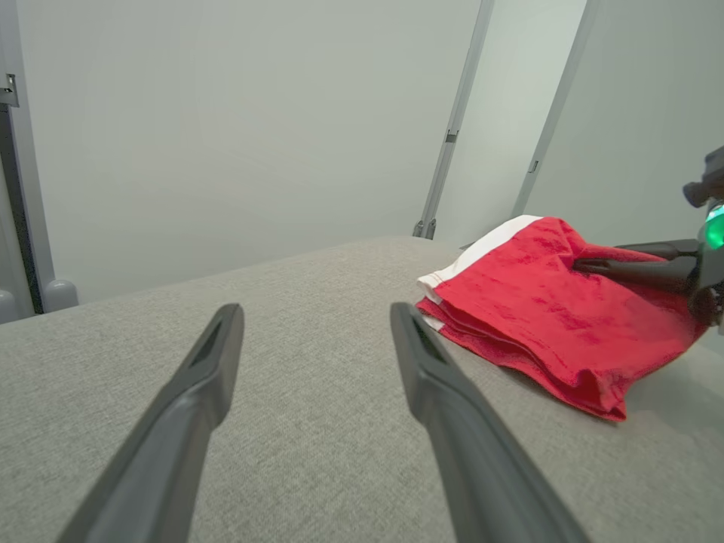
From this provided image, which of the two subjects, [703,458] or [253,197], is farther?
[253,197]

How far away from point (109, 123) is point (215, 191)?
19.0cm

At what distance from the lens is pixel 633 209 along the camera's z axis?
0.86 metres

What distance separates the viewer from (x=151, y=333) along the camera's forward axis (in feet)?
0.77

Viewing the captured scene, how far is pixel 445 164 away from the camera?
110.5cm

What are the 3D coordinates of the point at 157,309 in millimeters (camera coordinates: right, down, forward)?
(-155, 29, 266)

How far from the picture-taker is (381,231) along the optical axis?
1.05m

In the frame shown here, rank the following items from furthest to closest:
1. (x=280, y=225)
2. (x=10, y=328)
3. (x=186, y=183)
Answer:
(x=280, y=225) > (x=186, y=183) > (x=10, y=328)

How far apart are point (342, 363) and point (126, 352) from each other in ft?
0.45

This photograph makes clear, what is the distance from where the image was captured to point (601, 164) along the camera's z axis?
899 millimetres

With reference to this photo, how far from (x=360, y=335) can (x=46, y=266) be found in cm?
47.3

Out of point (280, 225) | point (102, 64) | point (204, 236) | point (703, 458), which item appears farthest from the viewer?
point (280, 225)

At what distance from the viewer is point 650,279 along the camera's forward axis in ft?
0.95

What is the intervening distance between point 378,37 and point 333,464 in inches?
32.23

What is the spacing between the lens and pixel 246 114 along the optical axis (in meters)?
0.61

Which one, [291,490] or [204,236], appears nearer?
[291,490]

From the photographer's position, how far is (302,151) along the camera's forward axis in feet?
2.40

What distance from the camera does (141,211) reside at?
1.759ft

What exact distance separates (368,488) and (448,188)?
3.545 feet

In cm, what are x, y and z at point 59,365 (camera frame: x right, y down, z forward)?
(-17.3, 5.4, 19.1)

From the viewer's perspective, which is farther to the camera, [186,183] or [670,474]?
[186,183]

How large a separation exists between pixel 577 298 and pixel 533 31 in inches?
41.89

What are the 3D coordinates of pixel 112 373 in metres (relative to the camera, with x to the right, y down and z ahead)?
(-0.141, 0.058, 0.193)
